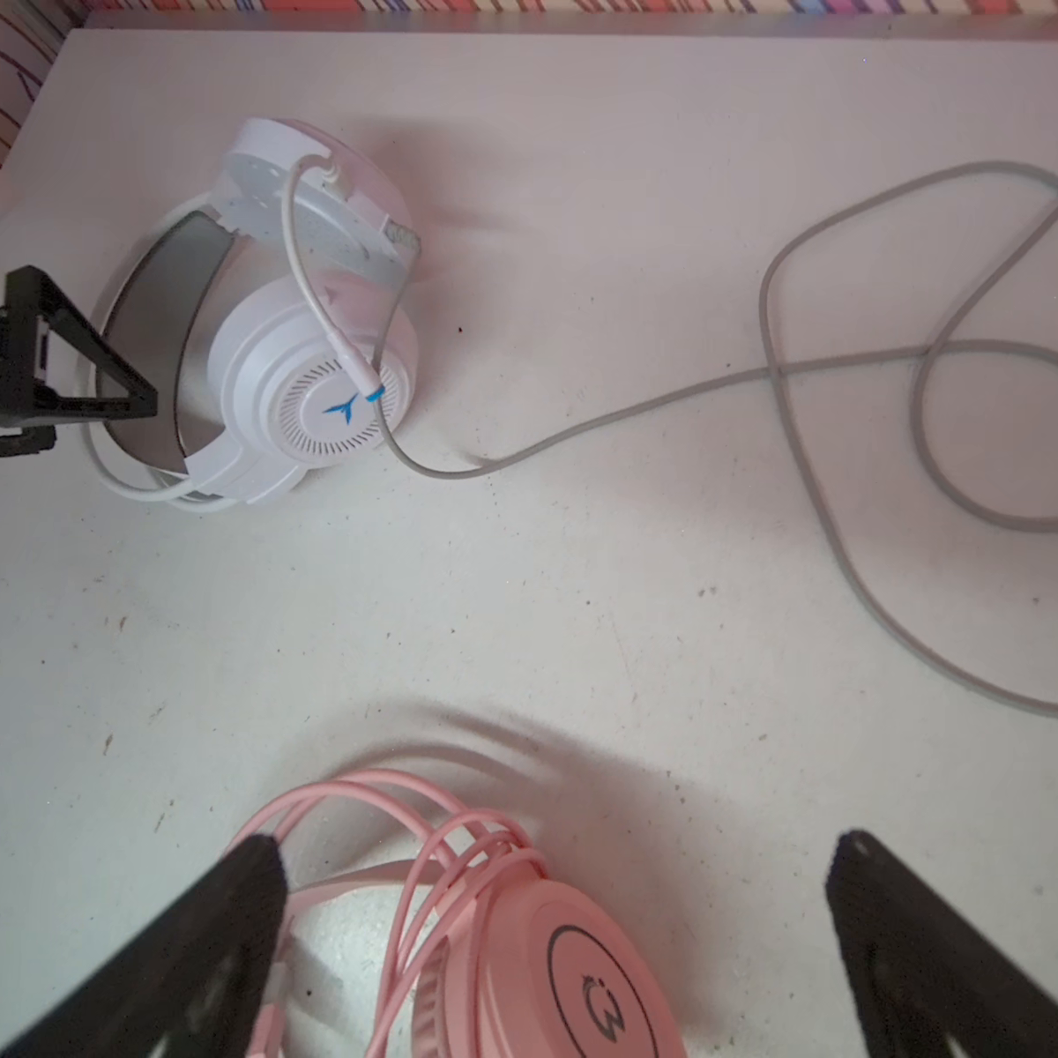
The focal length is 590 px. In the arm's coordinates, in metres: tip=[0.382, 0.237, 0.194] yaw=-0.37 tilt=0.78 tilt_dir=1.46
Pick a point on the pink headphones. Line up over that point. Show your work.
Pink headphones: pixel (528, 979)
Where the gripper would land: (650, 765)
Gap right in the image ~ -0.032 m
Gap up in the image ~ -0.052 m
Image right, in the arm's axes = (cos(yaw), sin(yaw)) = (cos(-0.37), sin(-0.37)) = (0.932, -0.362)
Image up, in the arm's axes = (-sin(yaw), cos(yaw)) = (0.362, 0.932)
Move = gap right * image right + gap up * image up = -0.032 * (0.932, -0.362) + (-0.052) * (0.362, 0.932) = (-0.049, -0.037) m
Target = tip + move = (0.382, 0.237) + (-0.049, -0.037) = (0.333, 0.200) m
Distance to move = sqrt((-0.049)**2 + (-0.037)**2) = 0.061 m
Already lined up (within 0.02 m)? 0.061 >= 0.02, so no
